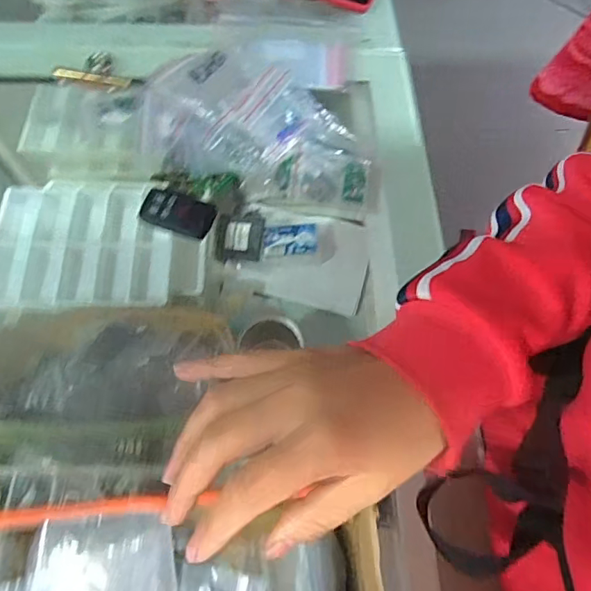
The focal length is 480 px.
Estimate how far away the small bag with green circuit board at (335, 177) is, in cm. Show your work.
Opposite edges: (292, 171), (368, 186)
True size ≈ 7.5 cm
Size in the image = √((368 − 292)² + (186 − 171)²) = 77 px
Distance from the camera = focal length × true size / size in the image = 480 × 7.5 / 77 = 46.8 cm
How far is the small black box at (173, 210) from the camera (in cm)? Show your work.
Opposite edges: (143, 200), (213, 224)
True size ≈ 6.7 cm
Size in the image = √((213 − 143)² + (224 − 200)²) = 74 px
Distance from the camera = focal length × true size / size in the image = 480 × 6.7 / 74 = 43.5 cm
